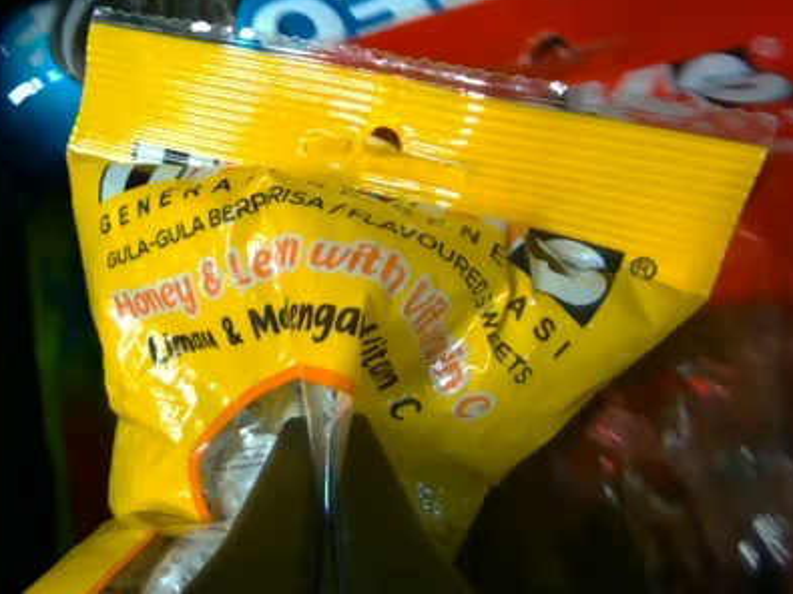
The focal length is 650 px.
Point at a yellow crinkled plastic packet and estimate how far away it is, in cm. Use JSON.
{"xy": [304, 175], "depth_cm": 9.9}
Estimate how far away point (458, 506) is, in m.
0.093
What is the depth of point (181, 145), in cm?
10.2
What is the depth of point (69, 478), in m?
0.120
